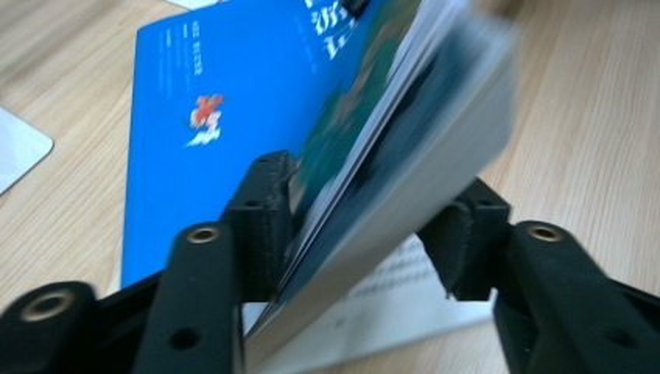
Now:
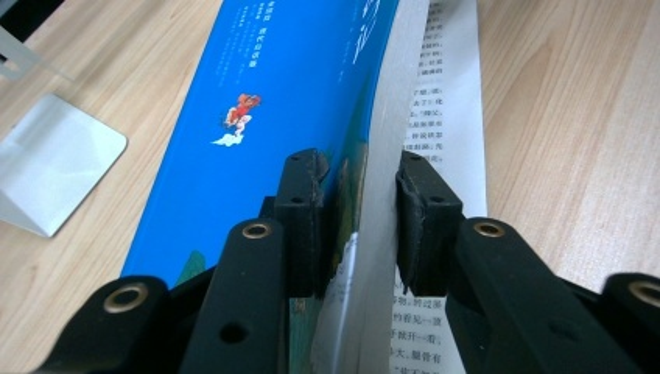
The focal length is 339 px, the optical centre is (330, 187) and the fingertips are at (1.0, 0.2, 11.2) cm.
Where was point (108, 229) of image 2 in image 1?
[16, 238]
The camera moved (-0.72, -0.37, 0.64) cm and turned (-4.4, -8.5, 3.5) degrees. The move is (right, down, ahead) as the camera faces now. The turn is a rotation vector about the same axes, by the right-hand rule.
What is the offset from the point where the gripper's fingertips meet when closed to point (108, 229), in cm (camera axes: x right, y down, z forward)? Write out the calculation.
Match in image 1: (16, 238)
Lens distortion: small
Without the rotation = (16, 238) rotated by (4.4, 8.5, -3.5) degrees = (103, 223)
Disparity in y = 223 - 229 = -6 px, too small to triangulate
Depth by eye ≈ 21.7 cm
Right of the camera ≈ -14.4 cm
Down from the camera ≈ 2.7 cm
Offset = (right, down, depth) - fingertips = (-14.4, 2.7, 21.7) - (1.0, 0.2, 11.2) = (-15.4, 2.5, 10.5) cm
Between the fingers? no
